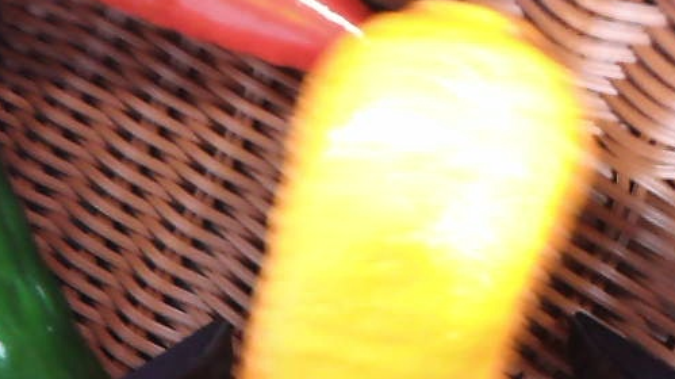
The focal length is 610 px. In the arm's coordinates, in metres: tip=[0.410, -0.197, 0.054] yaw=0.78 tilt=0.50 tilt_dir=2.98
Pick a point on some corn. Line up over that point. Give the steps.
Corn: at (411, 267)
Going straight down, the gripper lands at: (407, 332)
Error right in the picture ~ 0.011 m
Error up in the picture ~ 0.016 m
Picture right, in the arm's axes = (cos(yaw), sin(yaw)) = (cos(0.78), sin(0.78)) = (0.711, 0.703)
Picture up, in the arm's axes = (-sin(yaw), cos(yaw)) = (-0.703, 0.711)
Move = error right * picture right + error up * picture up = 0.011 * (0.711, 0.703) + 0.016 * (-0.703, 0.711) = (-0.003, 0.019) m
New position = tip + move = (0.410, -0.197) + (-0.003, 0.019) = (0.407, -0.178) m
Length of the move = sqrt((-0.003)**2 + 0.019**2) = 0.019 m
Lined up to begin with (within 0.02 m)? 0.019 < 0.02, so yes
